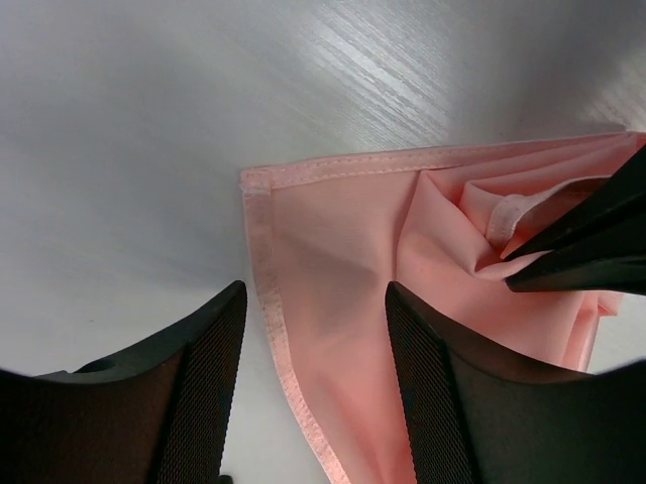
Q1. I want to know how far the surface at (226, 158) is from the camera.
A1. 13.0 cm

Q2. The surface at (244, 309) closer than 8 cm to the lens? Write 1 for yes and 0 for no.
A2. 0

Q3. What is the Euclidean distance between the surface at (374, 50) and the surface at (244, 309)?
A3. 9.6 cm

